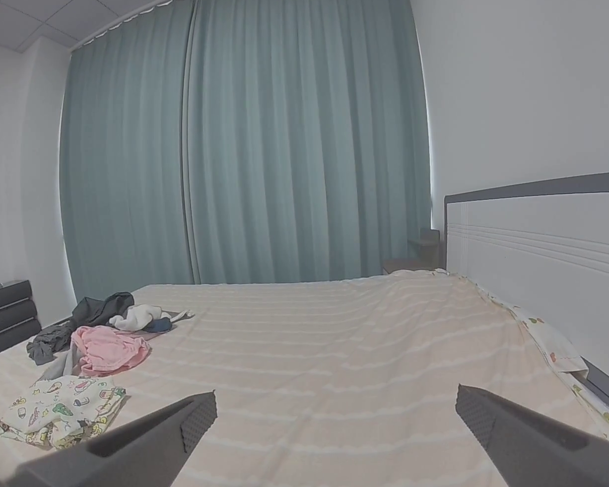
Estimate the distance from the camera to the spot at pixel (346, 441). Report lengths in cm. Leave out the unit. 35
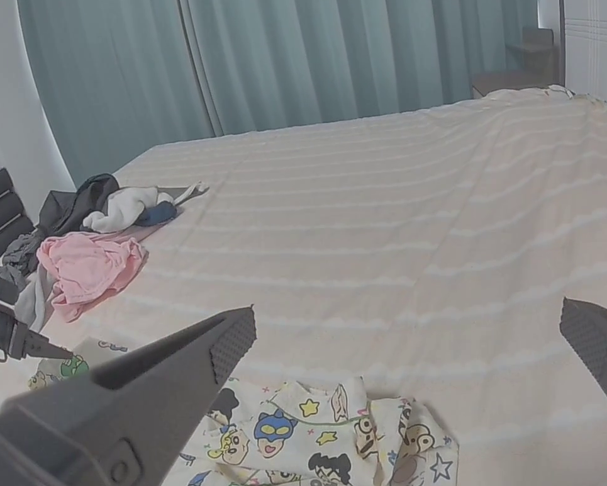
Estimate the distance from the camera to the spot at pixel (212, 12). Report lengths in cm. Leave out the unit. 142
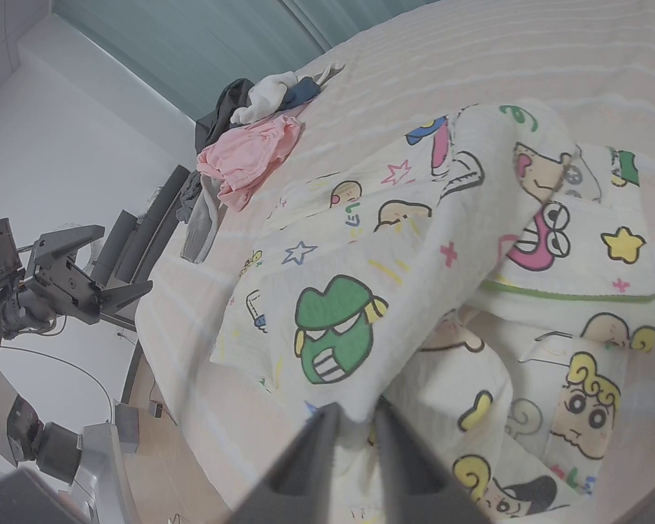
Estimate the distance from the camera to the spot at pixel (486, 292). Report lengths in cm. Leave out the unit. 10
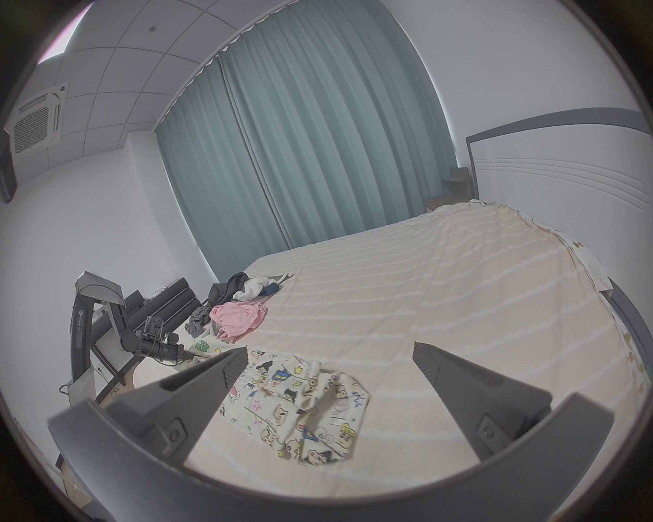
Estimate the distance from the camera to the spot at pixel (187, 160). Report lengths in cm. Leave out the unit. 172
